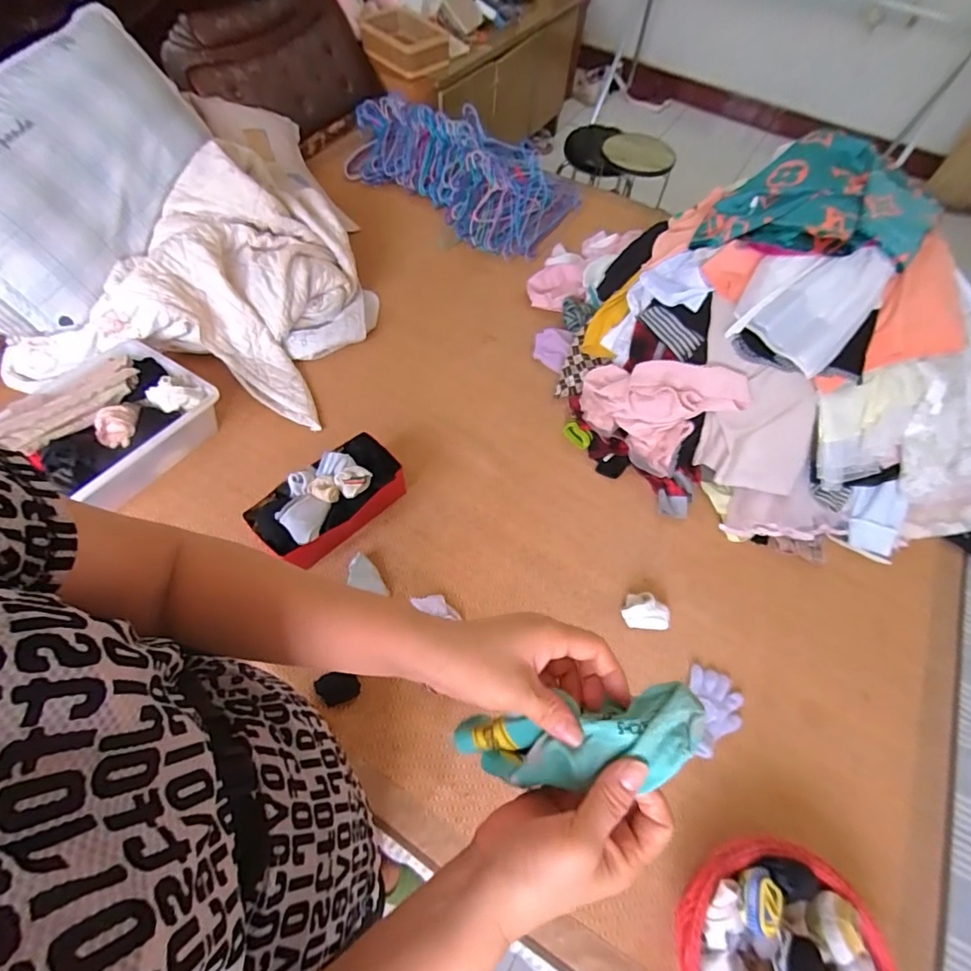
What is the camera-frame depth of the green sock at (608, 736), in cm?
32.7
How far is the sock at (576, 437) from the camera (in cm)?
113.5
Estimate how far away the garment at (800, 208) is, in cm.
100.4
